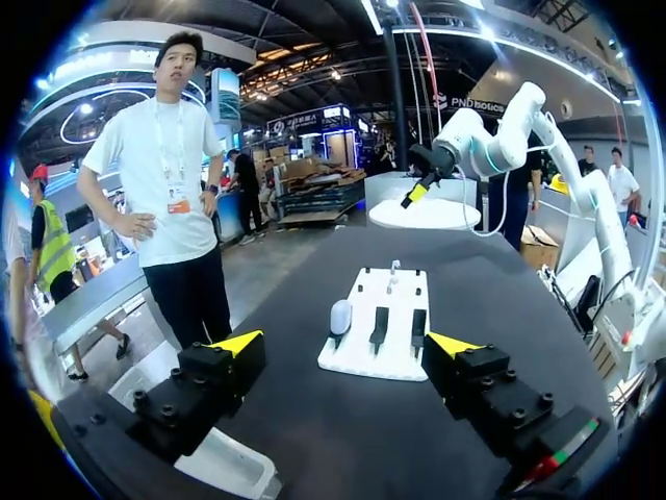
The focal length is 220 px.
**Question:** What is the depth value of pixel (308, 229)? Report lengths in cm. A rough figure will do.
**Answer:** 316 cm

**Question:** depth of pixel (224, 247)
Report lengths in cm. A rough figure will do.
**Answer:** 279 cm

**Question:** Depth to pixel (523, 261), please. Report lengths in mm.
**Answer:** 482 mm

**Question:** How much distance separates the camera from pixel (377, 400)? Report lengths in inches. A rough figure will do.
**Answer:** 9 in

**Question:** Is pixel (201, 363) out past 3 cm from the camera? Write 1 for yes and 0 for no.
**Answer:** 1

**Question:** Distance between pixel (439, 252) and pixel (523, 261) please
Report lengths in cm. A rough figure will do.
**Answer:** 28 cm

